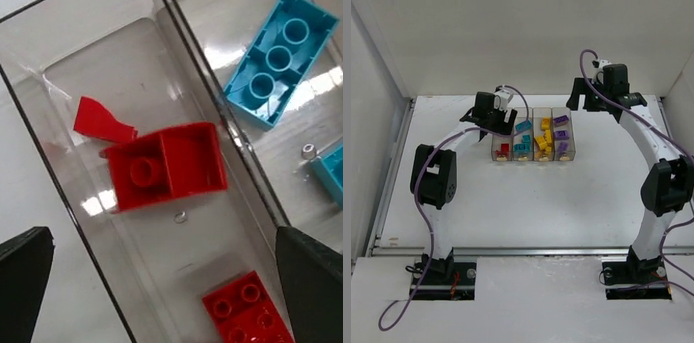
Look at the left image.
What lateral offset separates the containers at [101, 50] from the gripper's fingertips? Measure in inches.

That's 1.4 inches to the left.

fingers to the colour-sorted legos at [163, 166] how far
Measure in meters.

Estimated at 0.062 meters.

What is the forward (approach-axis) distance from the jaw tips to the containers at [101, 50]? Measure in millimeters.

About 125 millimeters along the axis.

